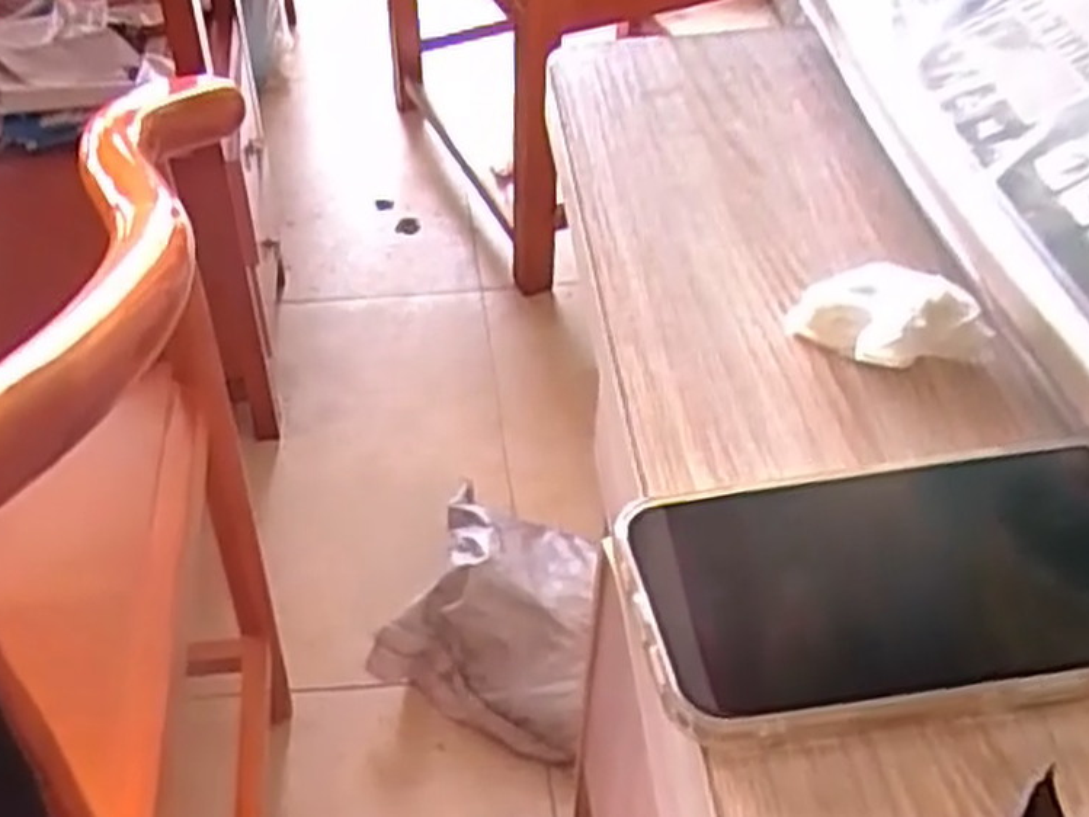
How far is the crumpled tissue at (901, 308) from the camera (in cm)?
37.6
